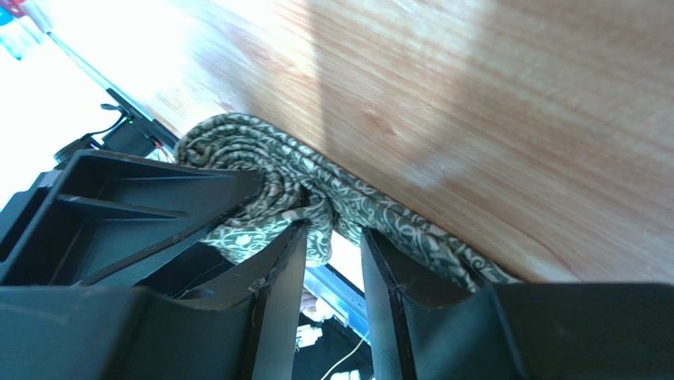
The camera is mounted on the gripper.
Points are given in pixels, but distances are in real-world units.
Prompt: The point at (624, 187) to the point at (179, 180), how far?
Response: 14.7 cm

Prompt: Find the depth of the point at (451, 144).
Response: 7.3 cm

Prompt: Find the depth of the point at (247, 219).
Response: 13.7 cm

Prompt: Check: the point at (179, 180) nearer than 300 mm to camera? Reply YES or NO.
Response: YES

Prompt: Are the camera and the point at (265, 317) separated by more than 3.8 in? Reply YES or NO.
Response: NO

